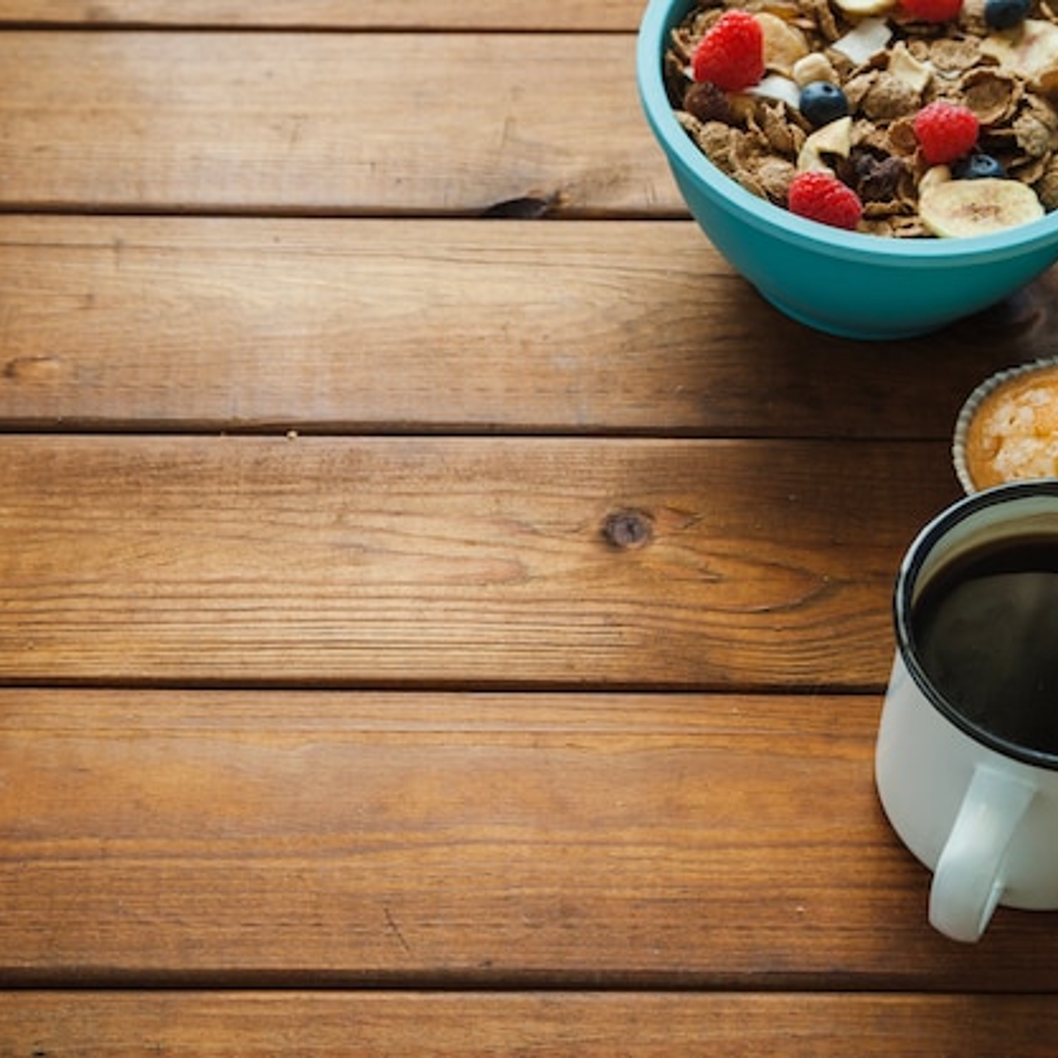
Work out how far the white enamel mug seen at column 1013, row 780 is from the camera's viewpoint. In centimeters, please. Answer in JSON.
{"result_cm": 59.3}
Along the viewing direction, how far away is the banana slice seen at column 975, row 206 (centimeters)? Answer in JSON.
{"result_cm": 70.9}
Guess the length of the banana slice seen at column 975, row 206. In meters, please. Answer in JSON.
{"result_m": 0.034}
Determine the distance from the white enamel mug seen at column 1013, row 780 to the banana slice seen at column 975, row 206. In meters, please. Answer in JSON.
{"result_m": 0.185}
